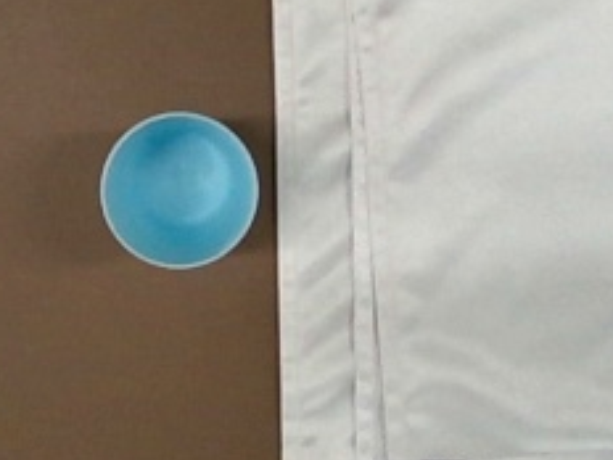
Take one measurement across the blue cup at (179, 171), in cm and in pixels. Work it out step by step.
Physical size ≈ 8.2 cm
Opposite edges: (179, 112), (179, 268)
Size in pixels = 268 − 112 = 156 px
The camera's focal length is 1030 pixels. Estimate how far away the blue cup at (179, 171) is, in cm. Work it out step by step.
Depth = focal length × physical size / size in pixels = 1030 × 8.2 / 156 = 54.1 cm
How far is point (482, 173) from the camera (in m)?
0.577
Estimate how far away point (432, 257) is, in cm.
57.8
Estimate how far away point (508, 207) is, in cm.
57.6
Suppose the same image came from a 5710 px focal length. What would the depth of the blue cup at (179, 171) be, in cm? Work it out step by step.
Depth = focal length × physical size / size in pixels = 5710 × 8.2 / 156 = 300.1 cm
